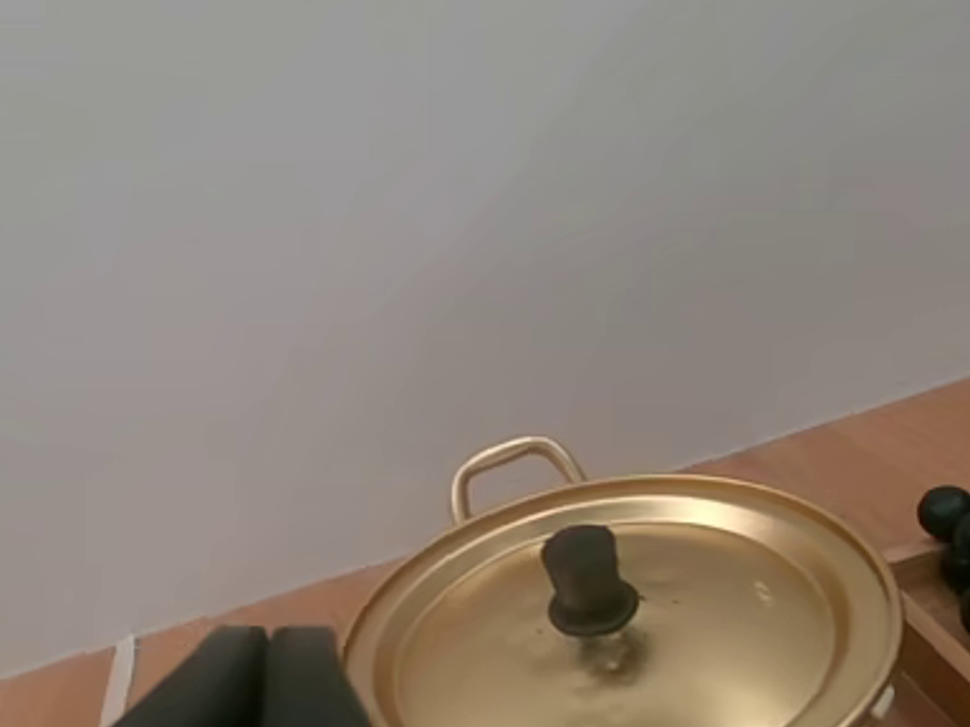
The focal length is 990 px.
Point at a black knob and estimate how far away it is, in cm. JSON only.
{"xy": [597, 602], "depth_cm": 29.5}
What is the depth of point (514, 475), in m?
0.513
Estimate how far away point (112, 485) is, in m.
0.492
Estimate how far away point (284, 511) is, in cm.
50.8
